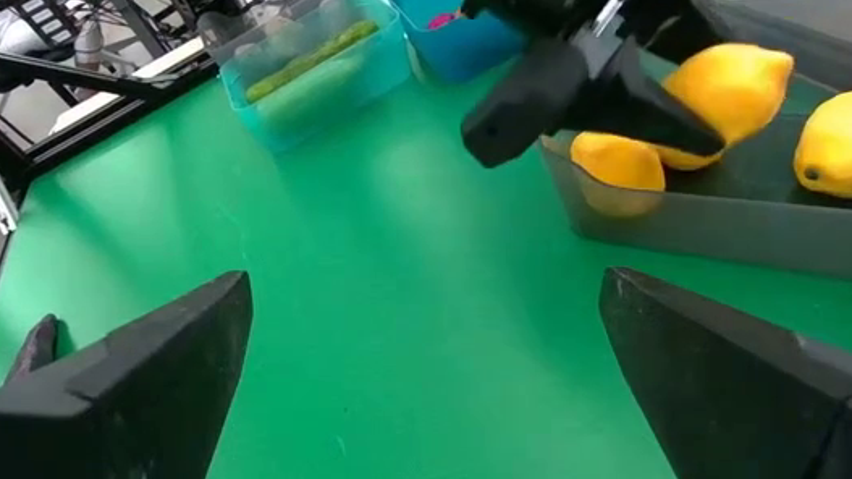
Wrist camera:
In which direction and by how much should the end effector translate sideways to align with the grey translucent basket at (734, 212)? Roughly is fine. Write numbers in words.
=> Right by seventeen centimetres
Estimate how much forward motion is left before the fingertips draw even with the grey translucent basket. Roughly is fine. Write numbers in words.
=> Fifteen centimetres
